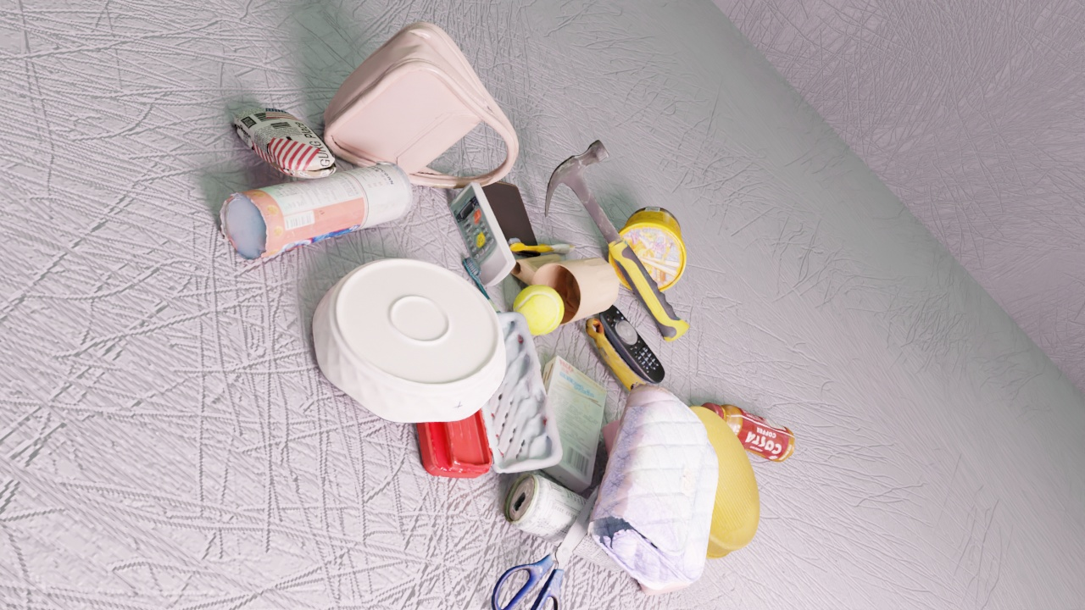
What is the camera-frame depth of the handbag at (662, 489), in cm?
82.7
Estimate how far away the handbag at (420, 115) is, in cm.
97.4
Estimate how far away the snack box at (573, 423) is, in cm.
93.8
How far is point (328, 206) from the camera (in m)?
0.808
